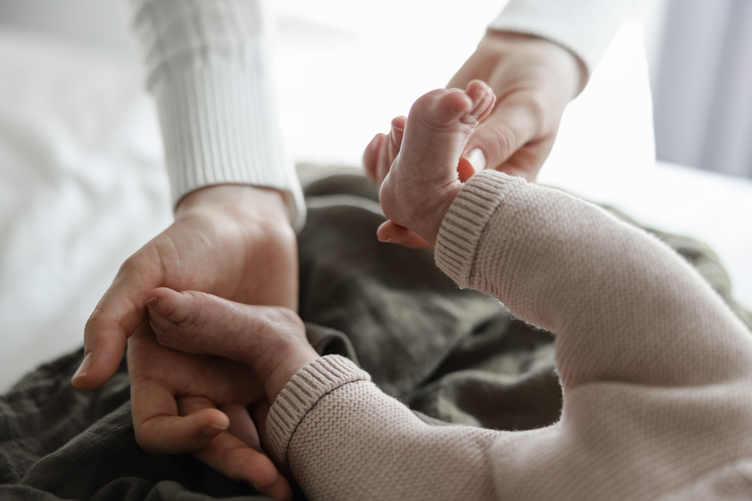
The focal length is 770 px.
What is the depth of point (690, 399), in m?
0.28
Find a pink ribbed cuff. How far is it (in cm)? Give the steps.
Position in the image: (470, 222)
Edge pixels: (444, 272), (497, 171)
Size in the image = √((497 − 444)² + (272 − 171)²) = 114 px
True size ≈ 4.7 cm
Distance = focal length × true size / size in the image = 770 × 4.7 / 114 = 31.7 cm
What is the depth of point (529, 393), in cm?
37.6
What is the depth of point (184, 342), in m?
0.34
